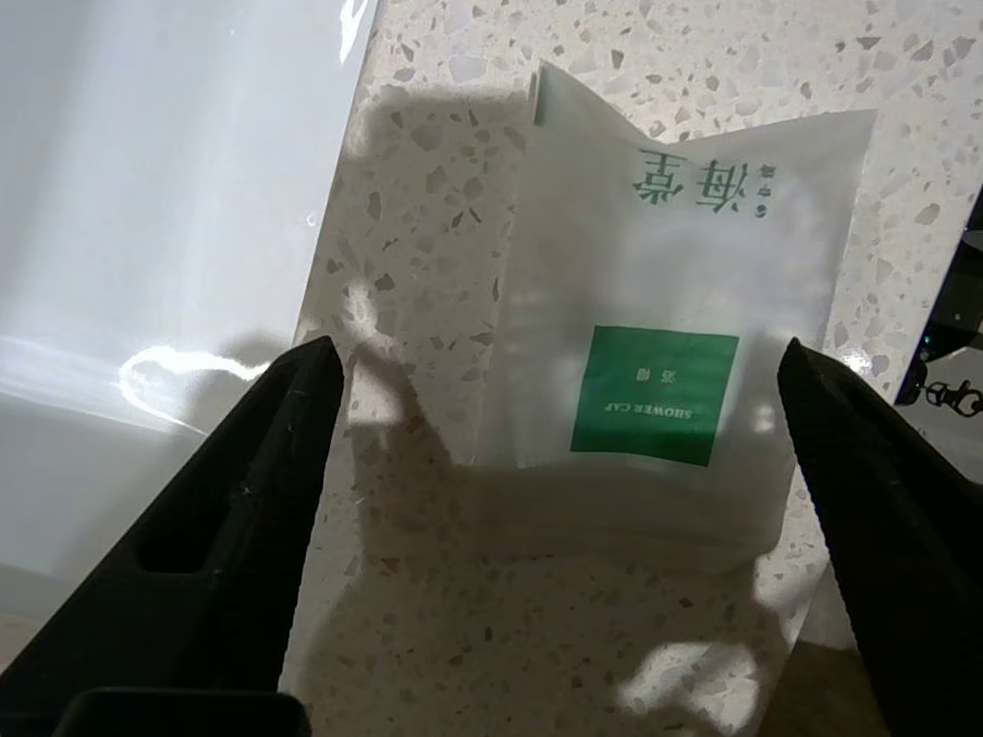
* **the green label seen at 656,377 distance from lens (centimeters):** 13.9
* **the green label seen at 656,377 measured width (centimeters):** 2.8
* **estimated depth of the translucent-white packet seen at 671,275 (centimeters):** 12.8
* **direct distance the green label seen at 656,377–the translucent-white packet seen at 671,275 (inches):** 0.8
